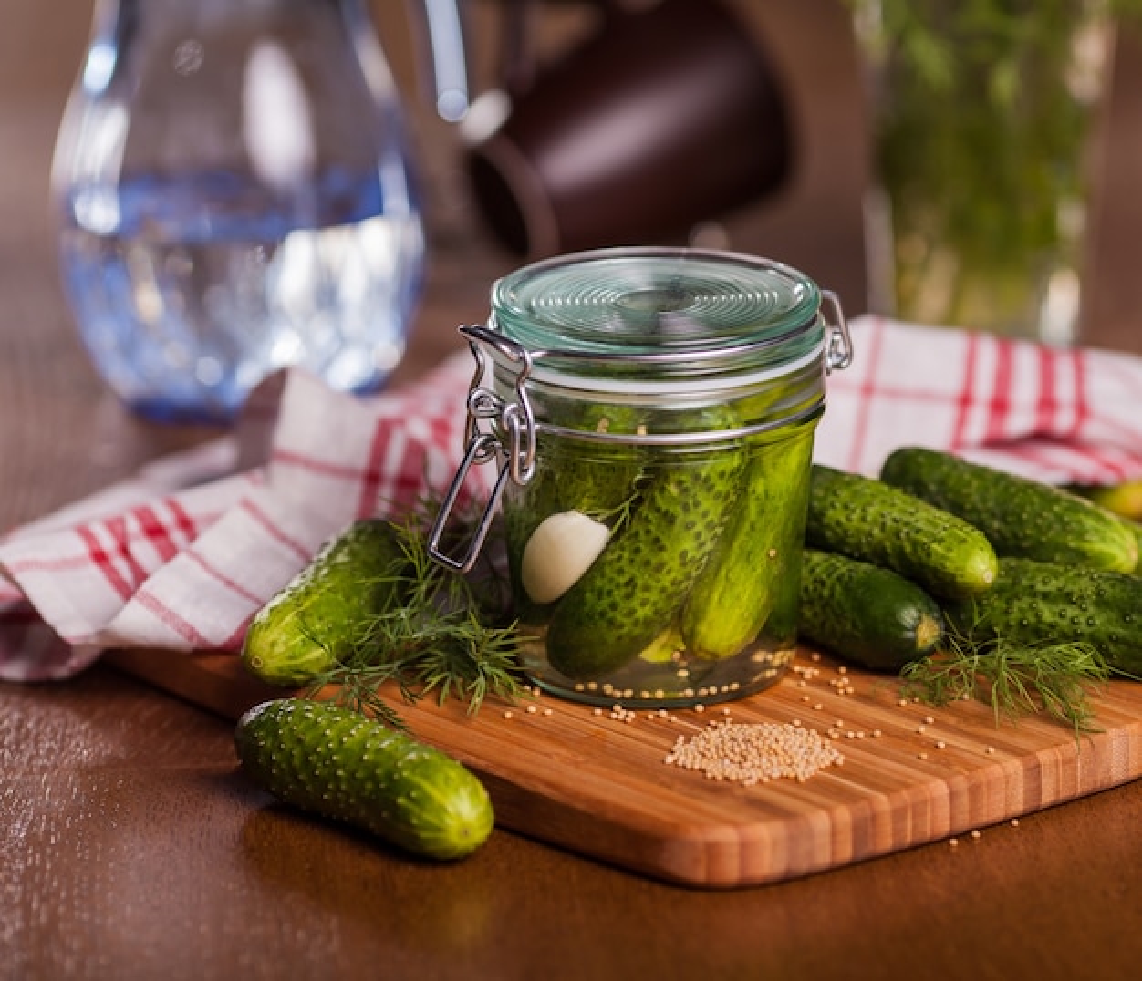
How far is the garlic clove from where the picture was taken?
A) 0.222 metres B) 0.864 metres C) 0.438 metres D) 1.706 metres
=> B) 0.864 metres
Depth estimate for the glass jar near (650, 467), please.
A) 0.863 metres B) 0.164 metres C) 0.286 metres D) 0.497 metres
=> A) 0.863 metres
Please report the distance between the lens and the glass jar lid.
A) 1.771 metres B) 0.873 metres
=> B) 0.873 metres
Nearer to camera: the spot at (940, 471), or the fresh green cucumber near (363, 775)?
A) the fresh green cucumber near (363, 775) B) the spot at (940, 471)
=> A) the fresh green cucumber near (363, 775)
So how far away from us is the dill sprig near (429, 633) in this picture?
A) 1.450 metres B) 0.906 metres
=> B) 0.906 metres
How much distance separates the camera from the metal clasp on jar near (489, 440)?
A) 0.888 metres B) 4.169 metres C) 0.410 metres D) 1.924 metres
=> A) 0.888 metres
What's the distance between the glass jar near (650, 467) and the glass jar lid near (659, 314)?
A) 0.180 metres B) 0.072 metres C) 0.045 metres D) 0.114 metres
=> C) 0.045 metres
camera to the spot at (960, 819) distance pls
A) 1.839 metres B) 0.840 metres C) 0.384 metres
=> B) 0.840 metres
